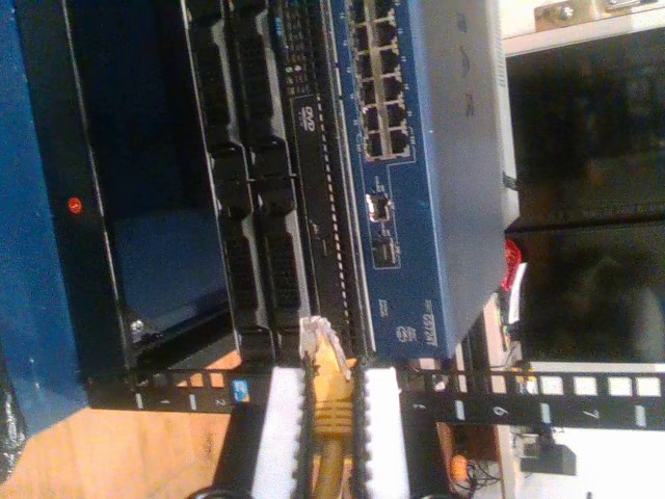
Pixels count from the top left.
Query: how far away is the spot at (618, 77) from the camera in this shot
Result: around 2.347 metres
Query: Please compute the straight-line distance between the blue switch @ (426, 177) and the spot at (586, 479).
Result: around 2.508 metres
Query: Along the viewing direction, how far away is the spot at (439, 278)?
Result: around 0.349 metres
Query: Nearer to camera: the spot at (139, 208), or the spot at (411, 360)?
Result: the spot at (411, 360)
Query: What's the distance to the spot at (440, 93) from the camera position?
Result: around 0.367 metres
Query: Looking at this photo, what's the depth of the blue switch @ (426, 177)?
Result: around 0.342 metres
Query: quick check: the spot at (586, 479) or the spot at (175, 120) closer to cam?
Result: the spot at (175, 120)
